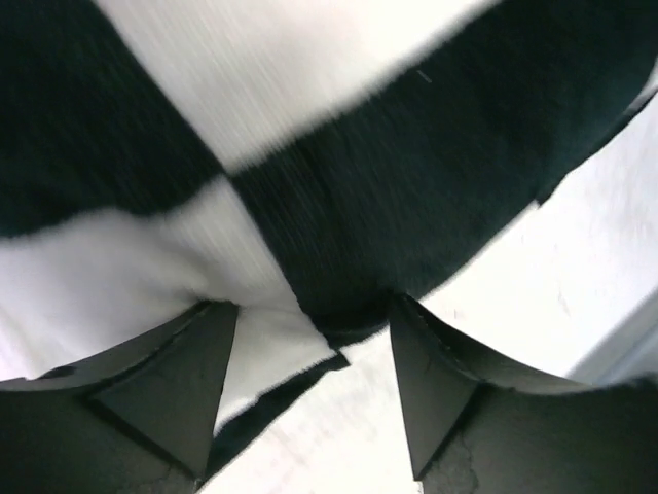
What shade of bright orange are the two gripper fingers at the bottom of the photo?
They aren't orange; they're dark grey or black.
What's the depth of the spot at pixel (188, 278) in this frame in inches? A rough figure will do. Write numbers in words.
six inches
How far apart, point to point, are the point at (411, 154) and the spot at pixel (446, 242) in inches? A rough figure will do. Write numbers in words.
two inches
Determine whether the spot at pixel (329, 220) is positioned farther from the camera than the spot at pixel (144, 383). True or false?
true
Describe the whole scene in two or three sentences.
A piece of fabric with large dark and white blocks lies on a pale surface, seen close up and slightly blurred. Two dark gripper fingers reach in from the bottom corners, and the cloth is creased near their tips.
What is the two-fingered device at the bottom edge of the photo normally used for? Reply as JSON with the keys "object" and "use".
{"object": "gripper", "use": "grasping and holding objects"}
